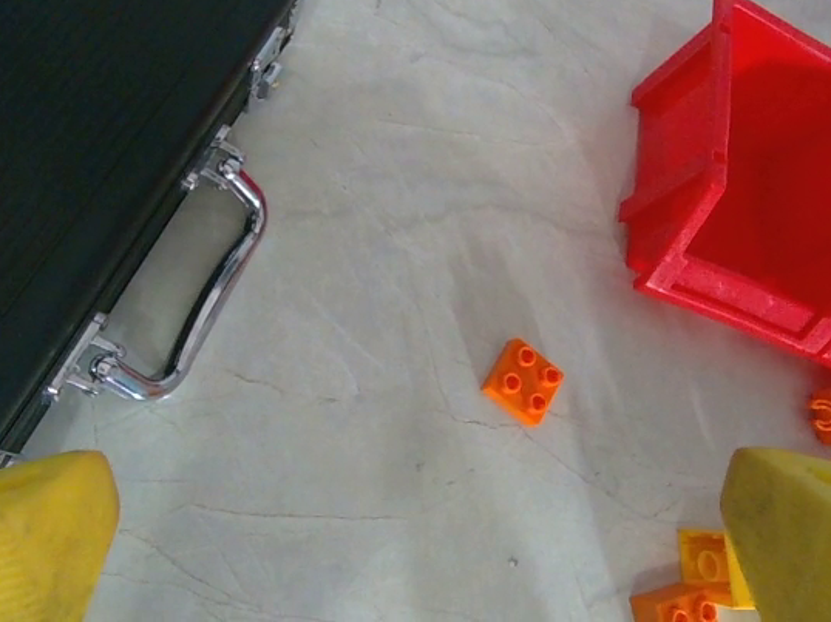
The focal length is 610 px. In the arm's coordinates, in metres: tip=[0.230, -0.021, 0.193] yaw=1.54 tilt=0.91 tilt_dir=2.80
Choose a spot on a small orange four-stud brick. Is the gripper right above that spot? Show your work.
Small orange four-stud brick: pixel (524, 381)
Going straight down, the gripper lands at: (257, 498)
Offset right in the picture: about 0.120 m
Offset up in the picture: about 0.052 m
Picture right, in the arm's axes = (cos(yaw), sin(yaw)) = (cos(1.54), sin(1.54)) = (0.031, 1.000)
Picture up, in the arm's axes = (-sin(yaw), cos(yaw)) = (-1.000, 0.031)
Move = offset right * picture right + offset up * picture up = 0.120 * (0.031, 1.000) + 0.052 * (-1.000, 0.031) = (-0.048, 0.122) m
Goal = tip + move = (0.230, -0.021) + (-0.048, 0.122) = (0.182, 0.101) m
Length of the move = sqrt((-0.048)^2 + 0.122^2) = 0.131 m
Lined up (within 0.02 m)? 0.131 >= 0.02, so no
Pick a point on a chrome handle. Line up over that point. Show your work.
Chrome handle: pixel (249, 202)
Going straight down, the gripper lands at: (257, 498)
Offset right in the picture: about -0.017 m
Offset up in the picture: about 0.123 m
Picture right, in the arm's axes = (cos(yaw), sin(yaw)) = (cos(1.54), sin(1.54)) = (0.031, 1.000)
Picture up, in the arm's axes = (-sin(yaw), cos(yaw)) = (-1.000, 0.031)
Move = offset right * picture right + offset up * picture up = -0.017 * (0.031, 1.000) + 0.123 * (-1.000, 0.031) = (-0.124, -0.013) m
Goal = tip + move = (0.230, -0.021) + (-0.124, -0.013) = (0.106, -0.034) m
Length of the move = sqrt((-0.124)^2 + (-0.013)^2) = 0.125 m
Already lined up (within 0.02 m)? 0.125 >= 0.02, so no
